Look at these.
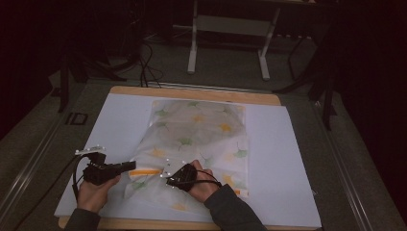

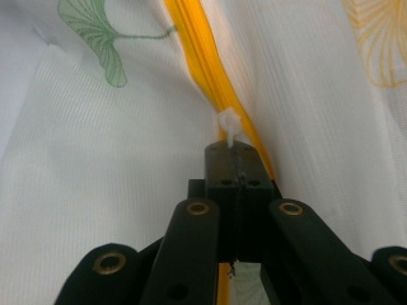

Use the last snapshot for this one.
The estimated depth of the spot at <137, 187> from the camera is 0.111 m.
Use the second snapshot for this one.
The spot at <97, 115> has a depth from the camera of 0.122 m.
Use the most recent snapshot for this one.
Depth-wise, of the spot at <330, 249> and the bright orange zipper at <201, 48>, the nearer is the spot at <330, 249>.
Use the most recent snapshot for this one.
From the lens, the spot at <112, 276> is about 0.053 m away.
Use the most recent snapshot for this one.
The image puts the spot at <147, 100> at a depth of 0.129 m.
